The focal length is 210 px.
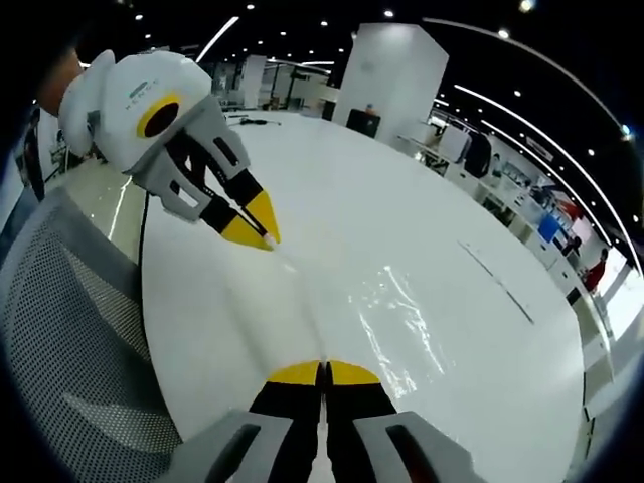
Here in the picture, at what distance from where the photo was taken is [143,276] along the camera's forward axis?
0.612 feet

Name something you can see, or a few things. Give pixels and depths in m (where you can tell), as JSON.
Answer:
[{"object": "white pillar", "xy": [387, 70]}, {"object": "bag", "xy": [392, 323], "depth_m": 0.230}, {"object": "grey mesh chair", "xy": [70, 332]}]

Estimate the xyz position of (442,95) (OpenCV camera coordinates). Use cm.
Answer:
(296.3, -400.7, 348.8)

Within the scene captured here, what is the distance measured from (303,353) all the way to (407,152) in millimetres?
2806

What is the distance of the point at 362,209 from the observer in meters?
0.406

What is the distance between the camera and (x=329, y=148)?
711mm

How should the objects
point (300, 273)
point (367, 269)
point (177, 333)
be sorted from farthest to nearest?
point (367, 269), point (300, 273), point (177, 333)

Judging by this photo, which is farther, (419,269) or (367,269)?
(419,269)

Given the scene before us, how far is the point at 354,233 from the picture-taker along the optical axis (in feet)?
1.112

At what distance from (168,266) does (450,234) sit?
55.0 centimetres

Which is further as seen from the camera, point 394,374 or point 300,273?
point 300,273

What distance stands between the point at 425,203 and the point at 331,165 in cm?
28.7

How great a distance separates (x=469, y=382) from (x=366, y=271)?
21.0 cm

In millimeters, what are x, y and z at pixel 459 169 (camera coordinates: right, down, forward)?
(1434, -913, 1759)

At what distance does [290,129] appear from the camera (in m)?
0.851

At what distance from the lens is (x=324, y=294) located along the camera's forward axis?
9.44 inches

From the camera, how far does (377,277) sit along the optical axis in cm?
28.1

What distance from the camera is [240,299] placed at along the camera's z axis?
208 millimetres
